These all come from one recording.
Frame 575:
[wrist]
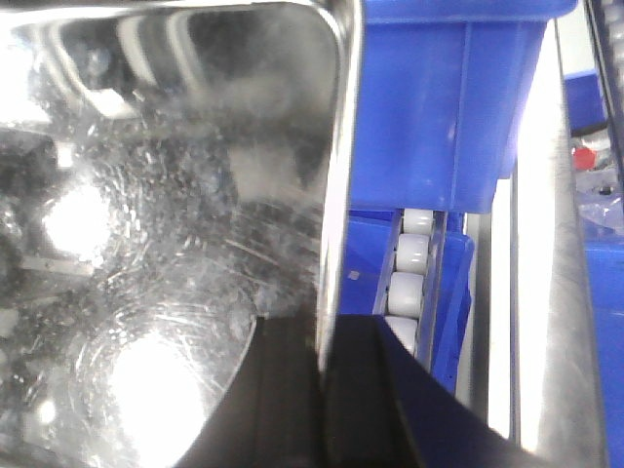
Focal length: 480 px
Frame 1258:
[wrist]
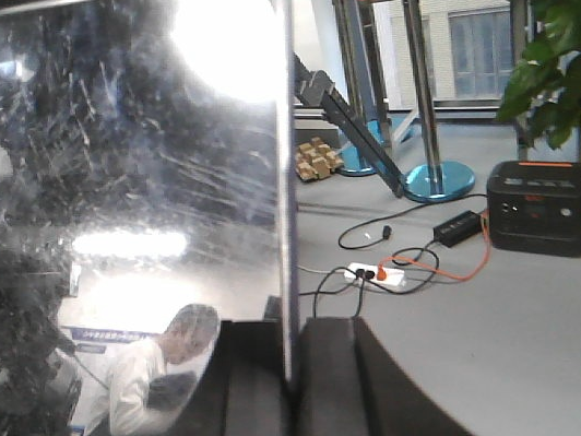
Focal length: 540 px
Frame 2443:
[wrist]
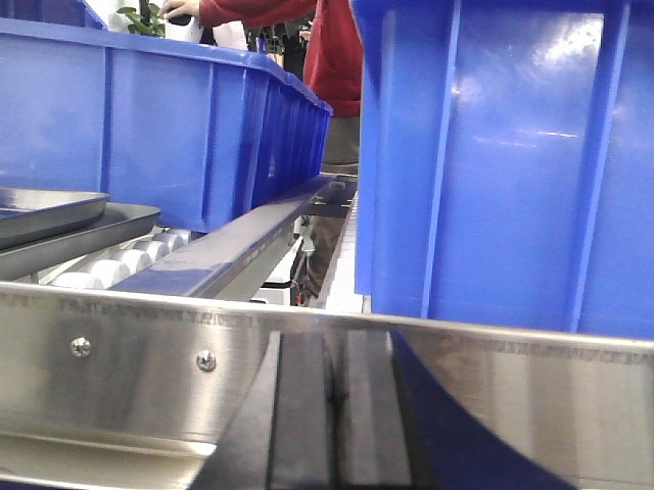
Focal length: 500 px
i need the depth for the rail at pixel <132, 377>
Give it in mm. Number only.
214

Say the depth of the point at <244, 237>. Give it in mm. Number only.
370

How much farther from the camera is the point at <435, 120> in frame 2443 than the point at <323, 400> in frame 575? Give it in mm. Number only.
126

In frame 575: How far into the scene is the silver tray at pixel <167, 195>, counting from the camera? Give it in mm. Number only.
175

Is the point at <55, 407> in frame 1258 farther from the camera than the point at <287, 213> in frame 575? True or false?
True

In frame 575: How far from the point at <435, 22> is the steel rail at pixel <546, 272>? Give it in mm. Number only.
163

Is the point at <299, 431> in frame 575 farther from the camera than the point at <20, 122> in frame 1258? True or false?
False

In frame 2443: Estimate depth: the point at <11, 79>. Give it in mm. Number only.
483

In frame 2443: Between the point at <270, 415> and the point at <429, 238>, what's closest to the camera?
point at <270, 415>

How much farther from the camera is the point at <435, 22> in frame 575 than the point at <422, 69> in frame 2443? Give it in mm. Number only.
35

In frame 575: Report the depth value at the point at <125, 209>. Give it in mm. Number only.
181

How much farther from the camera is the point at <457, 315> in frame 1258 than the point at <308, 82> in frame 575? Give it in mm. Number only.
1229

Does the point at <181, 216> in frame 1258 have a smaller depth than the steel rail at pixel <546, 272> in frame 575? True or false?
True

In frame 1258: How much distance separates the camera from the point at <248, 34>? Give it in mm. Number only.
155

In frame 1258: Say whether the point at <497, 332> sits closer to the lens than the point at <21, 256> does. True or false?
False

